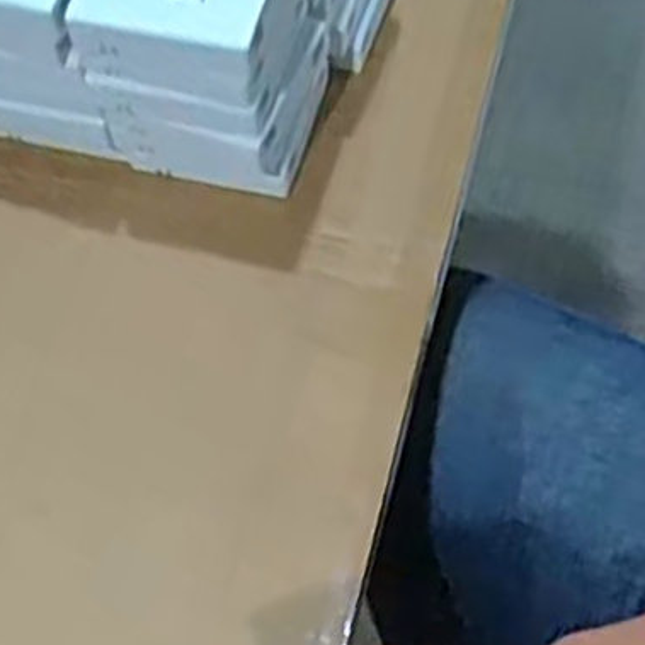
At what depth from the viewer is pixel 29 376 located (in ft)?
1.981

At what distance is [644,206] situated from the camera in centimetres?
149.2

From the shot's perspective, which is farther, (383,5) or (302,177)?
(383,5)

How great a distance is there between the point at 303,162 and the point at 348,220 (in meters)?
0.037

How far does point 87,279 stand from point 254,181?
97 millimetres

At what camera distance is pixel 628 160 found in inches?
59.03

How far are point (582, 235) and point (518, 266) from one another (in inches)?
3.27

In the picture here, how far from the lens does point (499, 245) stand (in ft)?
4.809

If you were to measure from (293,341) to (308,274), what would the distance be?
38 millimetres

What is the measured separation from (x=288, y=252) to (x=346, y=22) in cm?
12.6

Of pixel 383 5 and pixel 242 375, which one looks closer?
pixel 242 375

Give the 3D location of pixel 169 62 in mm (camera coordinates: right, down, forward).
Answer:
(-68, -115, 541)

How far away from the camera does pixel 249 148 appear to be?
582mm

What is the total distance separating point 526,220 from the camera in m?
1.462

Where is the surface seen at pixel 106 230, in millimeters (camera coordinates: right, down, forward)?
(-110, -47, 621)

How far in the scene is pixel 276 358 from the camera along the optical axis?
587mm

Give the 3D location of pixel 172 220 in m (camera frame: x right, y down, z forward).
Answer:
(-0.076, -0.052, 0.624)

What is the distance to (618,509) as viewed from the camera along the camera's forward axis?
54.4 cm

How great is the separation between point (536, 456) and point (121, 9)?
276 mm

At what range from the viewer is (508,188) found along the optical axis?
144.0cm
